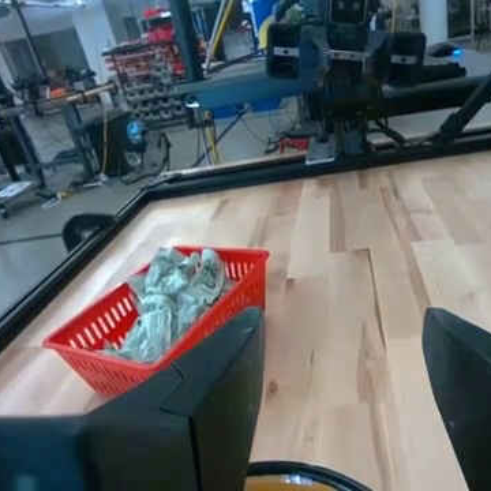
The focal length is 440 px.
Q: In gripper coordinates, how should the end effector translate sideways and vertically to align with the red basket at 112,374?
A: Go 143 millimetres left and 129 millimetres down.
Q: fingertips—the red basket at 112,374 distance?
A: 249 millimetres, roughly.
